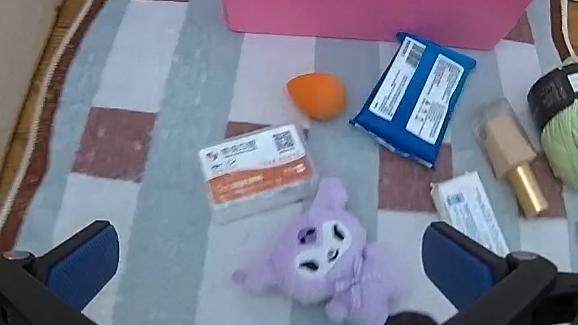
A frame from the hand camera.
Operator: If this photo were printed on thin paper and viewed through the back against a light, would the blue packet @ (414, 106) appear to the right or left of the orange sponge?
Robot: left
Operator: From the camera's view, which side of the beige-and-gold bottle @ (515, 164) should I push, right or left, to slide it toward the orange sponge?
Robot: right
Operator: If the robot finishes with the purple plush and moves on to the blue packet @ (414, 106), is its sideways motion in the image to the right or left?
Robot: right
